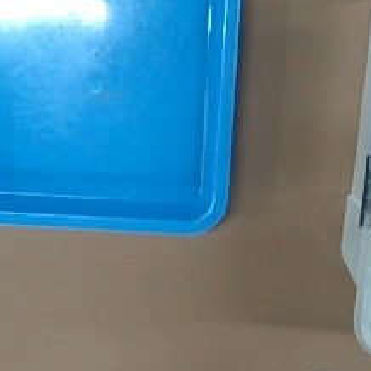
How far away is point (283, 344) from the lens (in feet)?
2.25

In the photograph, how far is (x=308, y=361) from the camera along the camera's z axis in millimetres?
690

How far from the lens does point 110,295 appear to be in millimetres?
674

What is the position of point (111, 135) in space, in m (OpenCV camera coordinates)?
(-0.073, -0.049, 0.640)

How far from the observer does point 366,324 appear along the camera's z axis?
0.51 metres

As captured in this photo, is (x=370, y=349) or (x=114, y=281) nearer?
(x=370, y=349)

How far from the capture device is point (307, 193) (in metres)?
0.66

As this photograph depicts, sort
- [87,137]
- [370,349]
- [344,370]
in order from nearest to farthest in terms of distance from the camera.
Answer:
[370,349]
[87,137]
[344,370]

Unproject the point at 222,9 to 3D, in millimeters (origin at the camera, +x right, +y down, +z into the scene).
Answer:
(33, -161, 600)

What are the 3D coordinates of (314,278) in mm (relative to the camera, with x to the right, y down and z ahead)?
(128, 93, 673)

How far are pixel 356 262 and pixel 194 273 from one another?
0.541 feet

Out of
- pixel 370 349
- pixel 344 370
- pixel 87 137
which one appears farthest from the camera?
pixel 344 370

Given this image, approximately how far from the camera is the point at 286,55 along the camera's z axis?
630mm

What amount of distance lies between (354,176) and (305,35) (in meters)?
0.14

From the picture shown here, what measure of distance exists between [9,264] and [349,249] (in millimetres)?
338

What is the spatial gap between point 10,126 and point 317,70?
301 mm

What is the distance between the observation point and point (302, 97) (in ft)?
2.09

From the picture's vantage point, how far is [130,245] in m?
0.66

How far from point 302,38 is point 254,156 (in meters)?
0.12

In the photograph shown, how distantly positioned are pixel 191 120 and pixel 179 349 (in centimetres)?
23.8

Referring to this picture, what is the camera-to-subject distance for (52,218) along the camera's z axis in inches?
24.92

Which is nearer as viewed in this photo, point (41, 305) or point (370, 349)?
point (370, 349)

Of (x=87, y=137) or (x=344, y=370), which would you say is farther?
(x=344, y=370)
